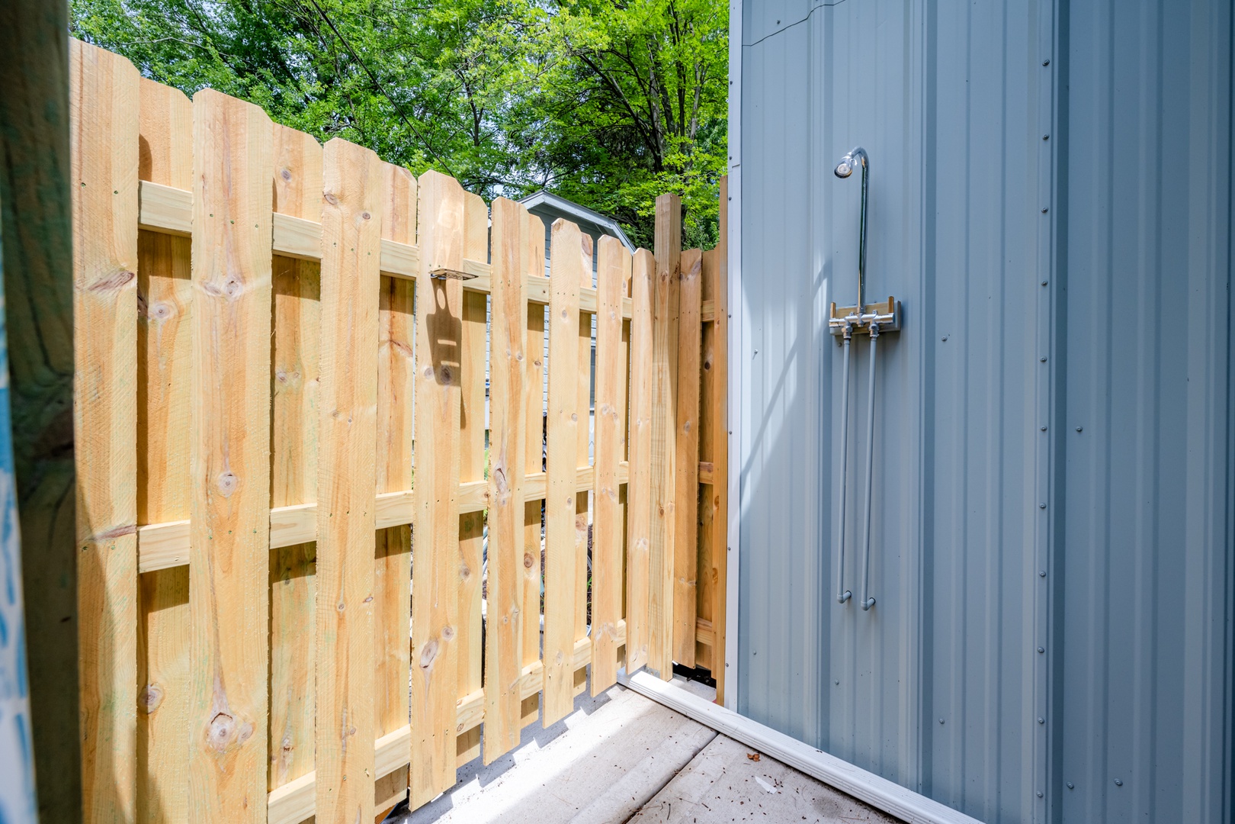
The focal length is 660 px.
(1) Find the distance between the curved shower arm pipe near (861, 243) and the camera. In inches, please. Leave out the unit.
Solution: 81.4
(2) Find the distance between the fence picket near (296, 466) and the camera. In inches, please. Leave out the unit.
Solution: 64.4
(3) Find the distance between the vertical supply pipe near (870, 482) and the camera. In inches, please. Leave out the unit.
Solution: 81.3
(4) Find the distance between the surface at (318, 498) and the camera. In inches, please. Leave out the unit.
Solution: 64.8
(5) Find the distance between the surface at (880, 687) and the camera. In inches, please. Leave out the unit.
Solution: 83.2
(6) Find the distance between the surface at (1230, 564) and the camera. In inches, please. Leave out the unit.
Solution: 63.9
